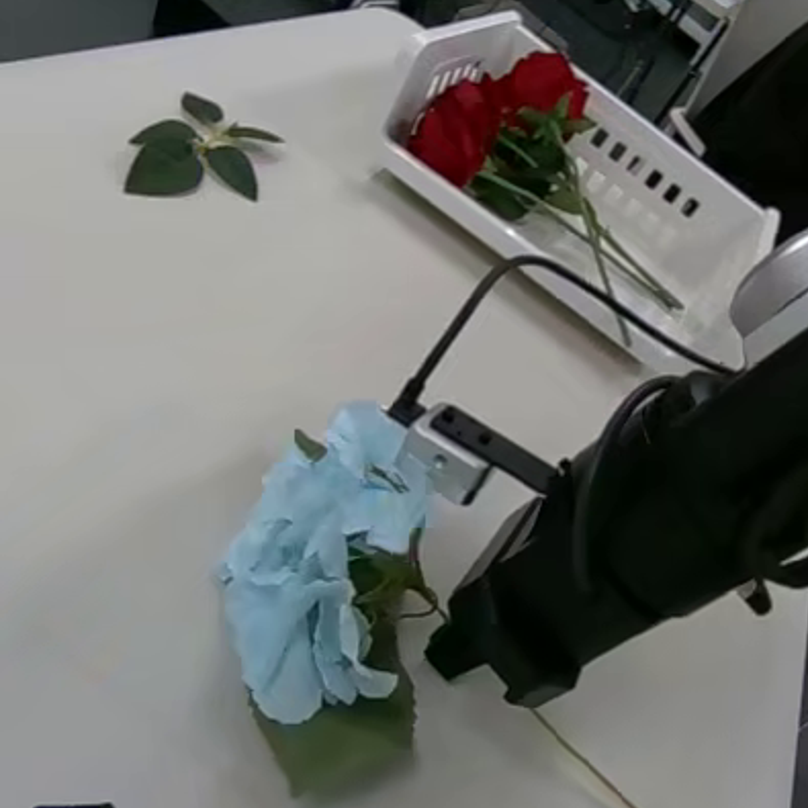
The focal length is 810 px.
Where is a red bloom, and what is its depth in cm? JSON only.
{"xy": [455, 136], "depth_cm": 70.5}
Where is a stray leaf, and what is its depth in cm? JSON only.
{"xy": [154, 168], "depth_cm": 57.2}
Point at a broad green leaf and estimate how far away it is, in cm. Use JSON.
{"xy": [234, 168], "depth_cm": 62.1}
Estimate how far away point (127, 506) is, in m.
0.399
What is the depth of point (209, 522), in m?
0.416
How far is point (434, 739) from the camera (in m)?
0.400
